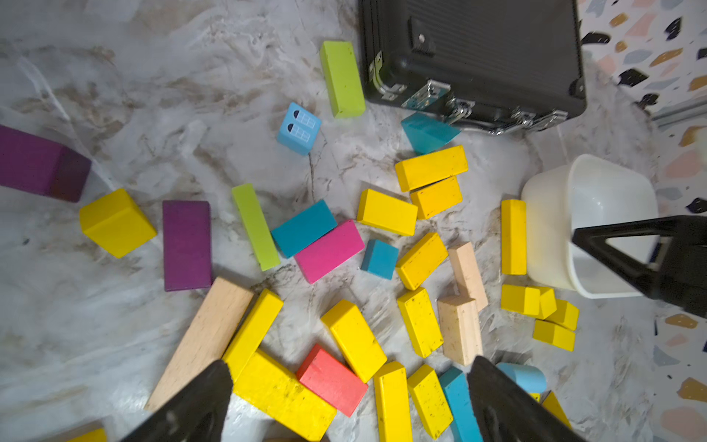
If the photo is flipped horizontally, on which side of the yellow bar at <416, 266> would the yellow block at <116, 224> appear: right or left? right
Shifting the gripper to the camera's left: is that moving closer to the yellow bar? no
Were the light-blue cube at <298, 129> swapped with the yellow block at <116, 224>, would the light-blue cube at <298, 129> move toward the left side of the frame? yes
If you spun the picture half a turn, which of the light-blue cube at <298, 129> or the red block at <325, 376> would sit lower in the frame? the light-blue cube
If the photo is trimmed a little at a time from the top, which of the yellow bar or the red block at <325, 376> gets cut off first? the yellow bar
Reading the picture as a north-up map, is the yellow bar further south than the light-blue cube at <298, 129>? yes
